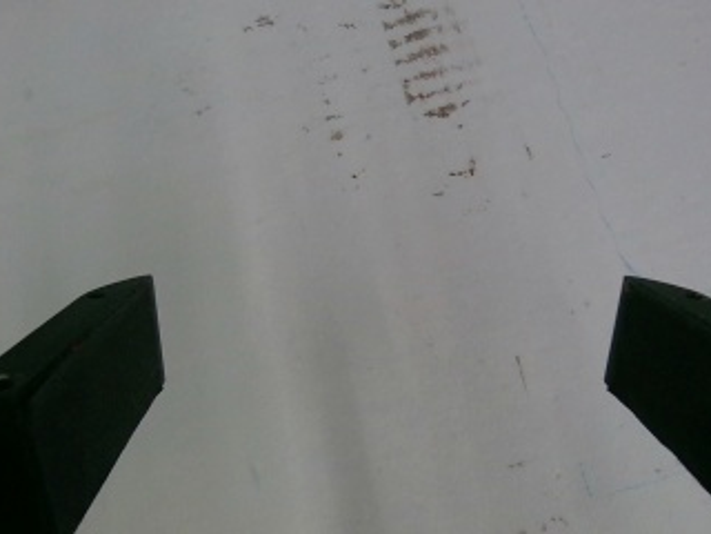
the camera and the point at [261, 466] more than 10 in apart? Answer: No.
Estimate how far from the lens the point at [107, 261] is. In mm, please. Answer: I'd estimate 217 mm.
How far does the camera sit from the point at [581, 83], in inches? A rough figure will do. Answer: Around 10 in.
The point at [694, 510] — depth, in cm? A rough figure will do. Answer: Estimated at 21 cm.
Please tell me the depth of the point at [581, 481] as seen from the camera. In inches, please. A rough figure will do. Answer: Maybe 8 in.
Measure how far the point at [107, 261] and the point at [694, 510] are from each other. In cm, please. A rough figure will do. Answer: ~28 cm
